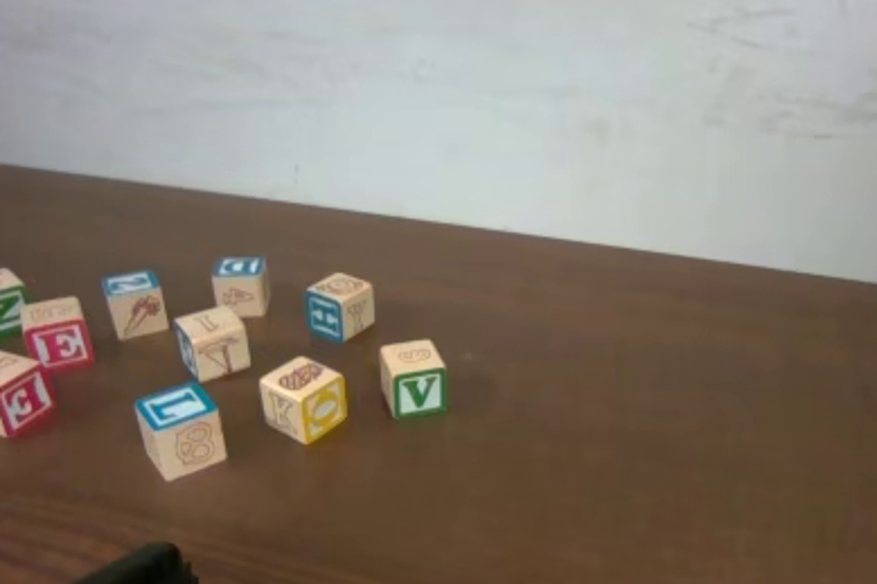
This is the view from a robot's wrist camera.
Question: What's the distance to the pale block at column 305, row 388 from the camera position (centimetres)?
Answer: 37.1 cm

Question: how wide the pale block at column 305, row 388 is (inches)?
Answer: 1.8 in

